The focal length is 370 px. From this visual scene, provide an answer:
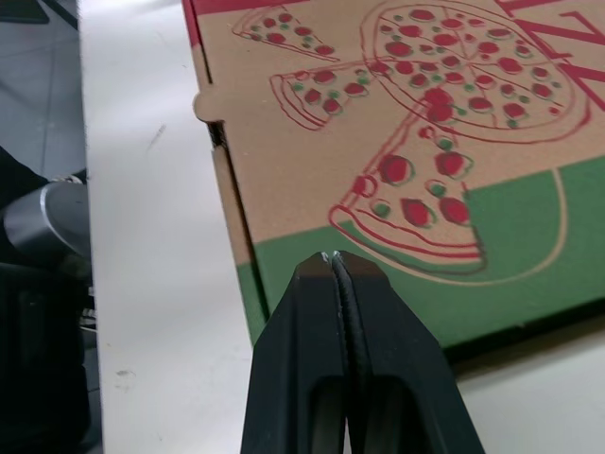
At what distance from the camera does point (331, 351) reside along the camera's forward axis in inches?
2.36

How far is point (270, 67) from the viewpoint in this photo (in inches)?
5.73

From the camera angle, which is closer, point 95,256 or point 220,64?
point 220,64

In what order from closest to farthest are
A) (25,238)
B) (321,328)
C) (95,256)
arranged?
(321,328), (95,256), (25,238)

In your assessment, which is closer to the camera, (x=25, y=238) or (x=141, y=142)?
(x=141, y=142)

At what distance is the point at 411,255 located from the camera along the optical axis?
110mm

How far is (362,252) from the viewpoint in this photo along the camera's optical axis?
110 mm

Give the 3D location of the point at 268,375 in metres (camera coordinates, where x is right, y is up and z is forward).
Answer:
(-0.006, -0.025, 0.062)

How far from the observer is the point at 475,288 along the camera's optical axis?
105mm

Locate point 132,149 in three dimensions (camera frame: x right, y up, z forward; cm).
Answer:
(-10.3, 4.8, 22.3)

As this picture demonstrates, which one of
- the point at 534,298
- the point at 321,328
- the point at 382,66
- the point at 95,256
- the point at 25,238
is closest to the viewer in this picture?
the point at 321,328

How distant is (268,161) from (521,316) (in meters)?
0.088

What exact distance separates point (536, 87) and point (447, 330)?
4.09 inches

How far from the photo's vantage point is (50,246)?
35.0cm

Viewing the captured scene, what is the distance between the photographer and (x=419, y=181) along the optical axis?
12.1cm

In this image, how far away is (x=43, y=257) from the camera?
0.351 metres

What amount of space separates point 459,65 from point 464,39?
1.6 centimetres

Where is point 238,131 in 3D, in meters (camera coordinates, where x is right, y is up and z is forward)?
(-0.023, 0.034, 0.129)

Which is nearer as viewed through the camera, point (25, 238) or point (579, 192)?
point (579, 192)

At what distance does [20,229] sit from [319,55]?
0.348 meters

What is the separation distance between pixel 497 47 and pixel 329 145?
8.8cm

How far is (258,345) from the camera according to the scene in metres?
0.069

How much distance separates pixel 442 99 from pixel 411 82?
14mm
